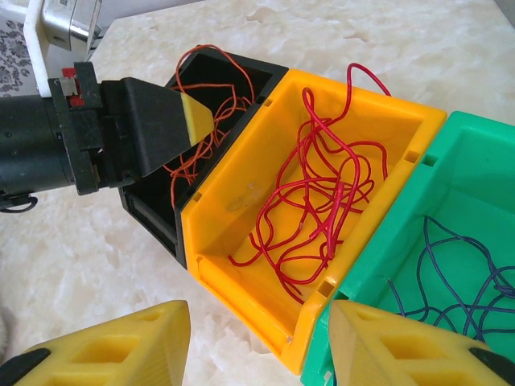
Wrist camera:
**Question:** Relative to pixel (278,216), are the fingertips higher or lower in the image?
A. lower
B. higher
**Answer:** A

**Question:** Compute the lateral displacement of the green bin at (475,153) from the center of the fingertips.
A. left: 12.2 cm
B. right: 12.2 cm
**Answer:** B

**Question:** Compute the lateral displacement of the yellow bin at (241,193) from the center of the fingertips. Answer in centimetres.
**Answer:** Left: 1.2 cm.

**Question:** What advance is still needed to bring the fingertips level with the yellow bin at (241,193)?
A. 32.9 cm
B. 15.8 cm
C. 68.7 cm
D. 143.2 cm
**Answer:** B

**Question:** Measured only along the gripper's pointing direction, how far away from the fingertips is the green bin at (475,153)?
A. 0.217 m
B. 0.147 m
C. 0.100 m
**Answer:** C

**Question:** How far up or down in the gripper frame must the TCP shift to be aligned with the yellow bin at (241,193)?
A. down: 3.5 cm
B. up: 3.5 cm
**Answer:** A

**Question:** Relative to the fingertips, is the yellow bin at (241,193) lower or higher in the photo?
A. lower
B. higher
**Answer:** B

